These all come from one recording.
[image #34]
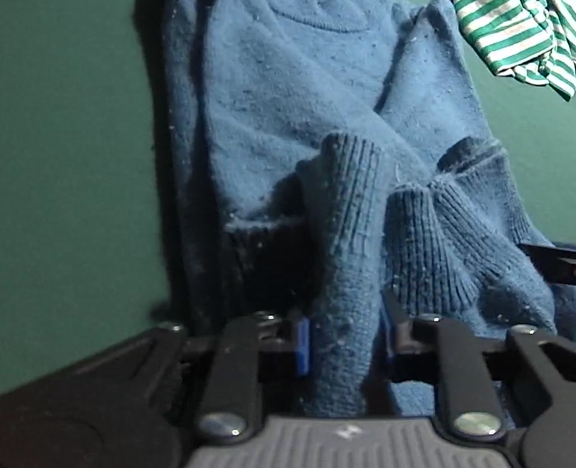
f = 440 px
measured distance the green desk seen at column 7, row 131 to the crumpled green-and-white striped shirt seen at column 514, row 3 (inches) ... 19.1
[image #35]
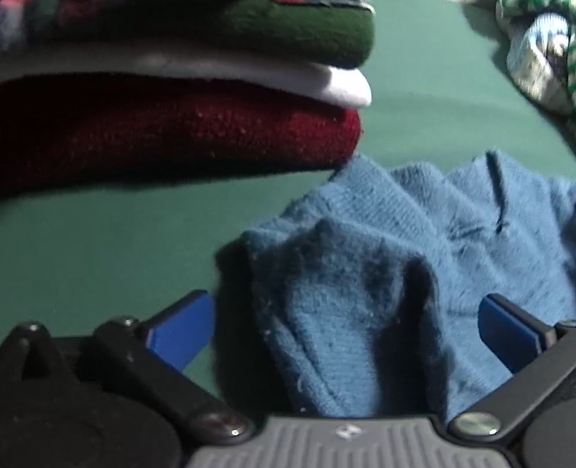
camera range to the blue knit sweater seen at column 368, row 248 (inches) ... 5.6
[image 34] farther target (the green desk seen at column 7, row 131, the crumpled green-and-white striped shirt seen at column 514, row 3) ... crumpled green-and-white striped shirt
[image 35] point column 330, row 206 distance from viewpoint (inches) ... 7.7
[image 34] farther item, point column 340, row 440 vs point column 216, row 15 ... point column 216, row 15
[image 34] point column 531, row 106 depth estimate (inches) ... 15.2
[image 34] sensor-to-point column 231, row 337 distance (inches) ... 3.8
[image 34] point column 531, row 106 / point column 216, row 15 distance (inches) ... 13.2
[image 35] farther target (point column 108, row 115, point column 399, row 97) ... point column 399, row 97
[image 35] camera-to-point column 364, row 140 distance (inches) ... 9.6
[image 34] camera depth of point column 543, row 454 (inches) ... 2.0
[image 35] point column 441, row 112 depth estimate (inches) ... 11.0
